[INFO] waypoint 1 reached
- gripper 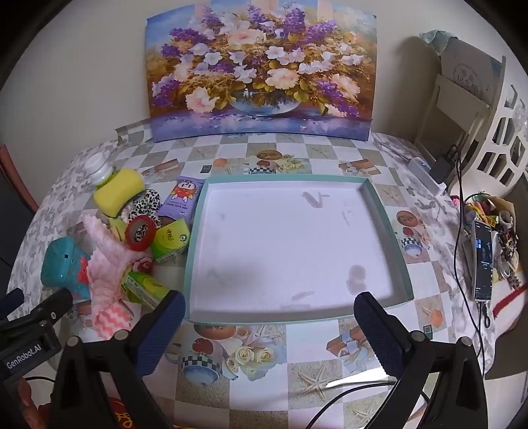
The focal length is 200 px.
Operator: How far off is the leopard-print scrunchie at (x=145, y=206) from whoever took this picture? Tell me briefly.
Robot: 30.1 cm, roughly.
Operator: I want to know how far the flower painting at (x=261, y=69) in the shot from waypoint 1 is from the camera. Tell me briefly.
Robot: I'd estimate 36.2 cm.
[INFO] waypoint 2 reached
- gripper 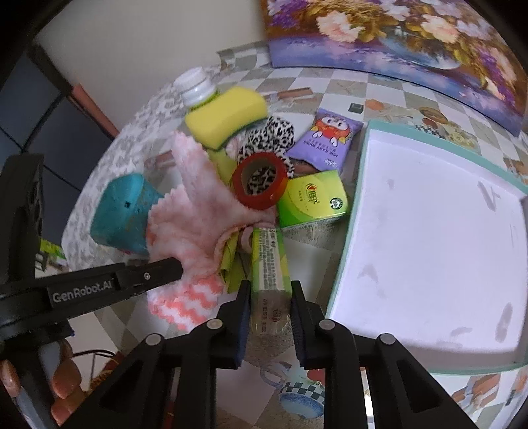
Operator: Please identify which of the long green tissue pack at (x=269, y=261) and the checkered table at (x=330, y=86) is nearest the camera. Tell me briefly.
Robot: The long green tissue pack, I think.
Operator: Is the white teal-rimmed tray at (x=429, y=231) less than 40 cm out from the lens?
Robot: yep
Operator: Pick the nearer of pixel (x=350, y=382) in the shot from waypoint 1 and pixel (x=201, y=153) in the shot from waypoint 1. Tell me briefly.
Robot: Should be pixel (x=350, y=382) in the shot from waypoint 1.
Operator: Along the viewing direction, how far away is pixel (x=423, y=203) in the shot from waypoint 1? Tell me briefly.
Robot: Estimated at 34.8 cm.
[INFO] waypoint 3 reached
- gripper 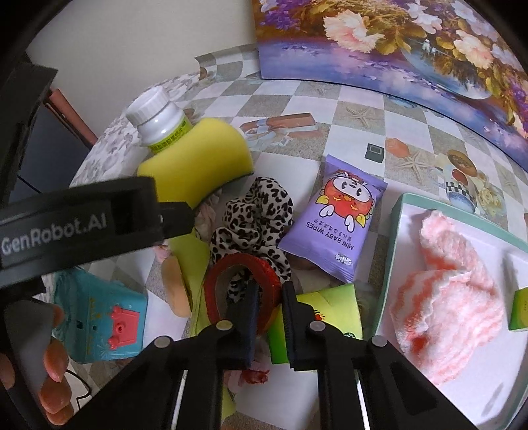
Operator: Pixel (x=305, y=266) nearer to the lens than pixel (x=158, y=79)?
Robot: yep
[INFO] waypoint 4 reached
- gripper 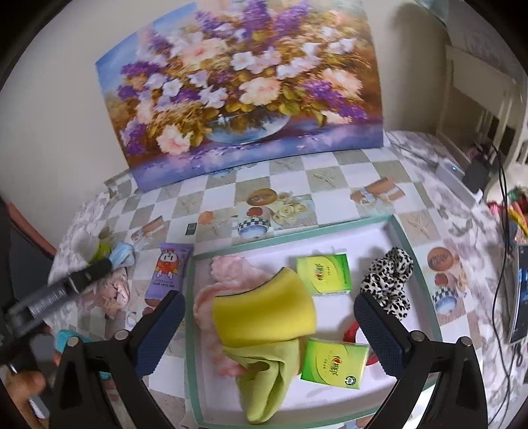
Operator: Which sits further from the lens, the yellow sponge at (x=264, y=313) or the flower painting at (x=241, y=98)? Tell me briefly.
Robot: The flower painting lies farther out.
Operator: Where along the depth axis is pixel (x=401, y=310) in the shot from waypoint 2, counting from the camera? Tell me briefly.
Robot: Roughly 13.6 cm from the viewpoint.
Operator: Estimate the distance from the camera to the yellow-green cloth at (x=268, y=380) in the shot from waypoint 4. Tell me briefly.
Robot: Around 14.7 cm.
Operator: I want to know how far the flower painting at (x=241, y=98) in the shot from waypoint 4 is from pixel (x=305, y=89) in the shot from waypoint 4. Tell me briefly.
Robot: Just about 12.2 cm.
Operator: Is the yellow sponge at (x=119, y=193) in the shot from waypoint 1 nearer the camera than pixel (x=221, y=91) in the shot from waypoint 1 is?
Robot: yep
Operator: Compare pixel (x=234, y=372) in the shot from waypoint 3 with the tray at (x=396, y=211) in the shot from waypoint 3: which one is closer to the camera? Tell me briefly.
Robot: Pixel (x=234, y=372) in the shot from waypoint 3 is closest.
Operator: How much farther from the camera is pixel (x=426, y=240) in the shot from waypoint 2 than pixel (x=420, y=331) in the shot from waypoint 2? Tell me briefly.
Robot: By about 2.5 cm.
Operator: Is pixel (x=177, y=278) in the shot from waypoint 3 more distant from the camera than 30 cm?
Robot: nope
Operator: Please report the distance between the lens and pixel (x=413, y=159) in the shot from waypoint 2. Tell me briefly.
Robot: Approximately 17.8 cm.
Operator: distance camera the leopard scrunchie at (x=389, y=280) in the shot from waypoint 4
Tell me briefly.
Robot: It's about 19.7 cm away.
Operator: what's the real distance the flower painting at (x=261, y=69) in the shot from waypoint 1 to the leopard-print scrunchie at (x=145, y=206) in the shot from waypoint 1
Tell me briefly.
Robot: It's about 39.5 cm.
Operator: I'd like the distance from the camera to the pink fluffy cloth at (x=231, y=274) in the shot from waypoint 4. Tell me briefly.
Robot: Its depth is about 25.4 cm.
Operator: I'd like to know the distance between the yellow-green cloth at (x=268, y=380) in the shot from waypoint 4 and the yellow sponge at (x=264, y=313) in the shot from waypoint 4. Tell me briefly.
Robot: It comes to 6.5 cm.
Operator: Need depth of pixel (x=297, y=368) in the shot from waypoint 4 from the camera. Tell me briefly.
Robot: 17.4 cm or so.
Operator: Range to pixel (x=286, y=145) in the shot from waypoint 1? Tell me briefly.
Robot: 43.5 cm, roughly.
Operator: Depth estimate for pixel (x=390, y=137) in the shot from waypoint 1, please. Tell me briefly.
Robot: Roughly 50.2 cm.
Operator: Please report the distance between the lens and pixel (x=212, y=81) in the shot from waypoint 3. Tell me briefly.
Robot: I'd estimate 32.9 cm.
